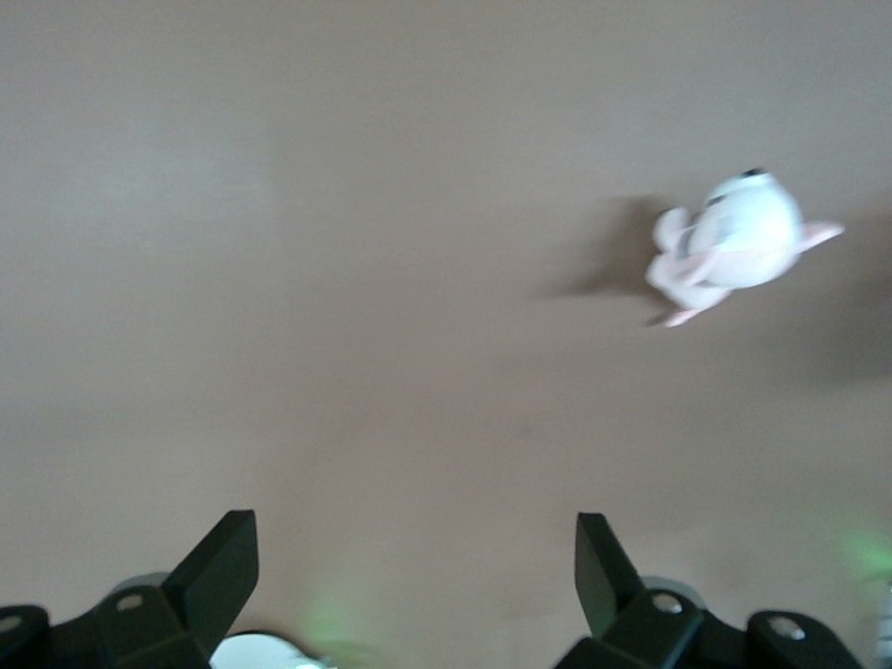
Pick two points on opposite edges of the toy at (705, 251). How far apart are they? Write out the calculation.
Physical size ≈ 17.3 cm
Edge pixels: (648, 280), (797, 206)
Apparent size = √((797 − 648)² + (280 − 206)²) = 166 px
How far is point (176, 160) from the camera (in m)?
0.58
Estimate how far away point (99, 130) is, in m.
0.56
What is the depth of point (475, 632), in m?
0.76
